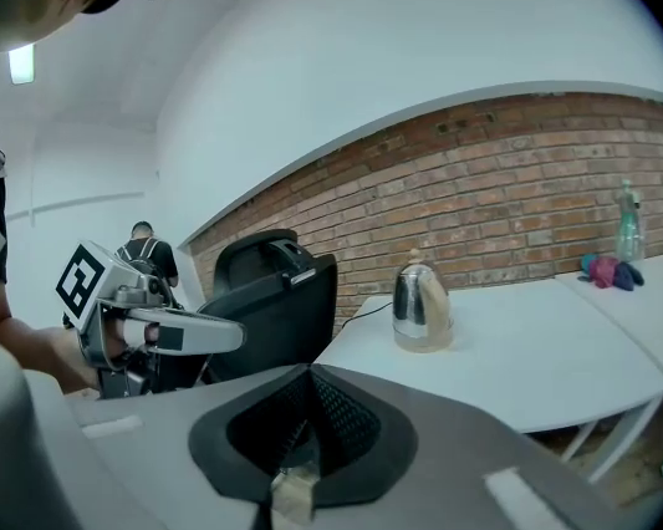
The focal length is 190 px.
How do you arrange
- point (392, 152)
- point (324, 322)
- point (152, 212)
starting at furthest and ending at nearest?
point (152, 212)
point (392, 152)
point (324, 322)

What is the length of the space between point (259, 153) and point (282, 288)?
31.58 inches

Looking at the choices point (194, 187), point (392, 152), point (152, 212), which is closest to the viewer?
point (392, 152)

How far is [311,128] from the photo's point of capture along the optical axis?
69.6 cm

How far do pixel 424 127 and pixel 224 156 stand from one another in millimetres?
1100

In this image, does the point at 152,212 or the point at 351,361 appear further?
the point at 152,212

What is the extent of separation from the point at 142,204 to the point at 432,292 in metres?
2.622

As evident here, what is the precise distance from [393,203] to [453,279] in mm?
396

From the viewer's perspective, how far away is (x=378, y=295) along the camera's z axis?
87.9cm

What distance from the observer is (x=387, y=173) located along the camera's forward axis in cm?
74.5

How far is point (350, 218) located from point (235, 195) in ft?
2.254

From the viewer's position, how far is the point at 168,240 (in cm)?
171.0

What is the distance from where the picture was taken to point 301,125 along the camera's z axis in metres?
0.711

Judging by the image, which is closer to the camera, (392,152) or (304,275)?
(304,275)

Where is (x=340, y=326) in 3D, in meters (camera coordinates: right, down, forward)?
(0.052, 0.343, 1.022)

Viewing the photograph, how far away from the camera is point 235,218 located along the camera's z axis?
1263 mm

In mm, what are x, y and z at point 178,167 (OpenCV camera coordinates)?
(-1389, -927, 1311)

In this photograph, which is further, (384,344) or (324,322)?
(324,322)

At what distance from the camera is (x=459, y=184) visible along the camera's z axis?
0.628 metres

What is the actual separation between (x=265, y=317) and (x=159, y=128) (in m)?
2.818

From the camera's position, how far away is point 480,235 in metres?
0.630

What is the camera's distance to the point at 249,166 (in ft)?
2.940

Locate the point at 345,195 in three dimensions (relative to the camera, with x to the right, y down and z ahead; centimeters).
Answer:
(6.6, -32.1, 85.3)
